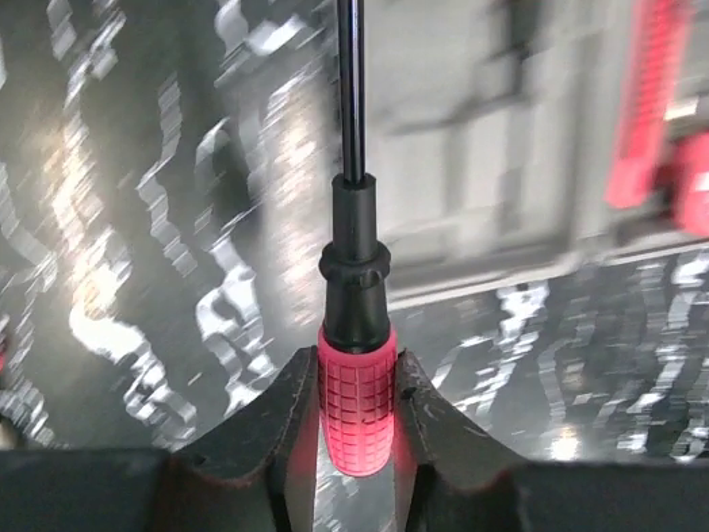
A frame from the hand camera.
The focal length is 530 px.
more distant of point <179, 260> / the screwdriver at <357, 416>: point <179, 260>
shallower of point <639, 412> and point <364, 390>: point <364, 390>
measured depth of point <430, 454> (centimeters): 7
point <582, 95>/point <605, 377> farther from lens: point <605, 377>
